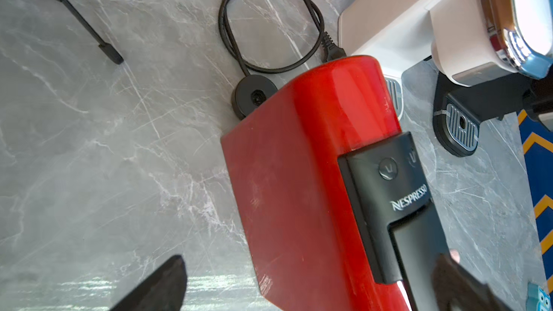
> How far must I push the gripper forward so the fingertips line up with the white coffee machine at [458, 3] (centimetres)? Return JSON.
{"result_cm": 23.3}
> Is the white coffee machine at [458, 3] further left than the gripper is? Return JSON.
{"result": false}
